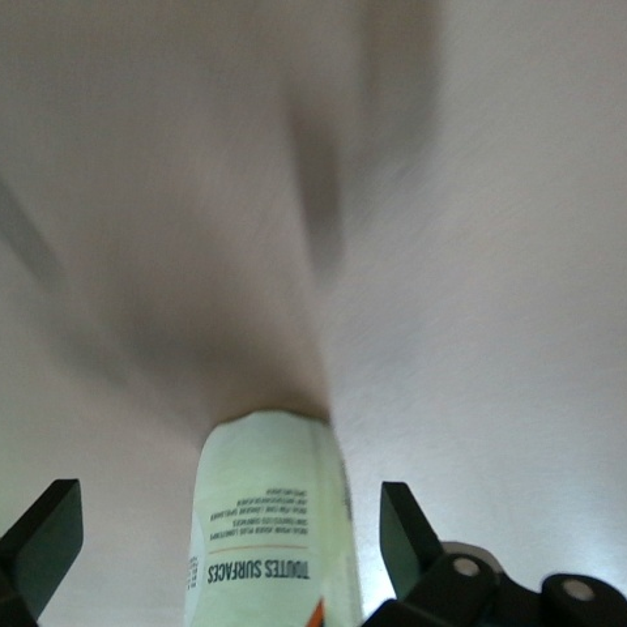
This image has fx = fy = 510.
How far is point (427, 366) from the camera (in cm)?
20.9
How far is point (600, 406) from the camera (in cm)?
23.1
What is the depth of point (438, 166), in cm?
13.6
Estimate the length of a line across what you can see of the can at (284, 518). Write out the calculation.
True size ≈ 6.8 cm
Opposite edges: (192, 518), (352, 518)
Size in pixels = 352 - 192 = 160 px
